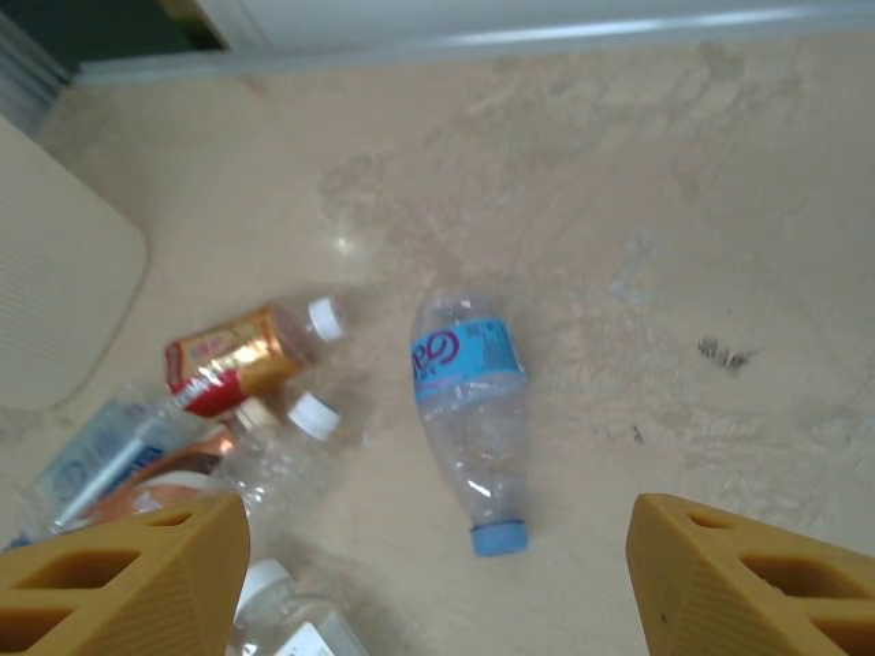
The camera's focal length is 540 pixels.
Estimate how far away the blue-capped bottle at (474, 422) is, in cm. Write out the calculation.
Real span ≈ 6.5 cm
Opposite edges: (423, 424), (525, 422)
Span in the image = √((525 − 423)² + (424 − 422)²) = 102 px
Depth = focal length × real span / span in the image = 540 × 6.5 / 102 = 34.4 cm
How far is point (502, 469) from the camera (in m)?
0.324
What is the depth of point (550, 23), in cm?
49.7
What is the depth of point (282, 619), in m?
0.325
